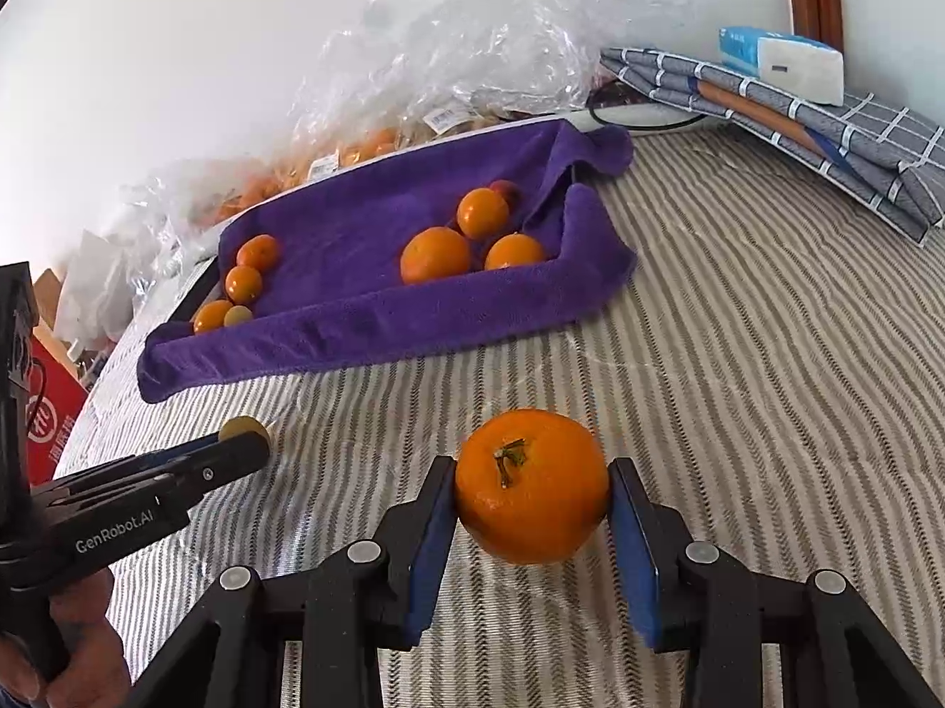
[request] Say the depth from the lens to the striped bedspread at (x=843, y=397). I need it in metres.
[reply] Approximately 0.149 metres.
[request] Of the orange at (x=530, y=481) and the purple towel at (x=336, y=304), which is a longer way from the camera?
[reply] Farther: the purple towel
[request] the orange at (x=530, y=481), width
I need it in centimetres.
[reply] Maybe 3.9 centimetres.
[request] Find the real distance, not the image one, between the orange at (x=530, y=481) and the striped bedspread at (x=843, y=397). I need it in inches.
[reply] The distance is about 5.4 inches.
